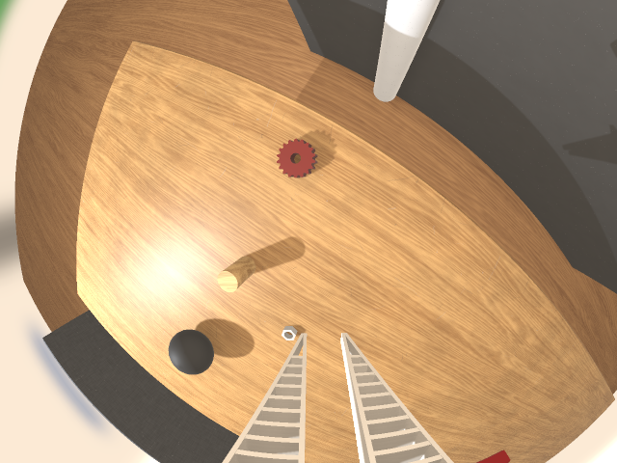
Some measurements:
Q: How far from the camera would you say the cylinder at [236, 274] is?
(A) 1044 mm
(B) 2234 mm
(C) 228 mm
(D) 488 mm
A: (C) 228 mm
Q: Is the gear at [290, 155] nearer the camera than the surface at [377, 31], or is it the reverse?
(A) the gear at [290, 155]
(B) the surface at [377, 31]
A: (A) the gear at [290, 155]
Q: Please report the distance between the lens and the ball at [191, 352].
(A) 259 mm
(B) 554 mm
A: (A) 259 mm
